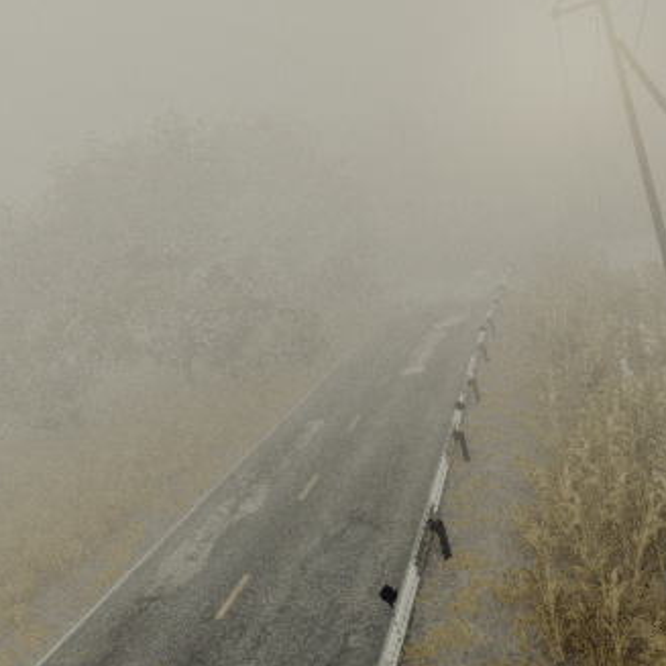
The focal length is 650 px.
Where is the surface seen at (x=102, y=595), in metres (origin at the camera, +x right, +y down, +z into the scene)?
(-5.62, 6.15, 16.67)

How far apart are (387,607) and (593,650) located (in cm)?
394

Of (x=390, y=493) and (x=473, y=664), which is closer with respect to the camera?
(x=473, y=664)

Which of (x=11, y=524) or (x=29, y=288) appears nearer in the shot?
(x=11, y=524)

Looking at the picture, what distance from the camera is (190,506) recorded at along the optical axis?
2099cm

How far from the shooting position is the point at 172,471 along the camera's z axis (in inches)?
977

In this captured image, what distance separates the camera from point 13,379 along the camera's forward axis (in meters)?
32.5

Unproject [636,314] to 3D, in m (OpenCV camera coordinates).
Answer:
(13.02, -1.06, 29.96)

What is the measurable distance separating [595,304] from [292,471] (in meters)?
19.2

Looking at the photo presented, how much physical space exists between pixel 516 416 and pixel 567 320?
867 cm

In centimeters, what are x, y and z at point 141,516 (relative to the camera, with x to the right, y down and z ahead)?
(-605, 552, 2119)

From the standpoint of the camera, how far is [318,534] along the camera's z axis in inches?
656

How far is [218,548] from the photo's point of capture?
17.1 metres

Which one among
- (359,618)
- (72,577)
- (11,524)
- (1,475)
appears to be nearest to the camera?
(359,618)

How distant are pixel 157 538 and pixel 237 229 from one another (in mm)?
33204

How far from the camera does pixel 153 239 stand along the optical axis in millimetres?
34580

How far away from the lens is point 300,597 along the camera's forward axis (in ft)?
46.7

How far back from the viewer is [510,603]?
1309cm

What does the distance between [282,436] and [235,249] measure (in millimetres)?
27753

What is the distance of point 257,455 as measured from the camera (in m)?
23.6

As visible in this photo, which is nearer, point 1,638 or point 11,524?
point 1,638

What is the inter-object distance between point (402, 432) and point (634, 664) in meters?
11.4

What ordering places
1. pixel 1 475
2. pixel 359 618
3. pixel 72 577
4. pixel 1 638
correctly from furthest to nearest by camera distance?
1. pixel 1 475
2. pixel 72 577
3. pixel 1 638
4. pixel 359 618
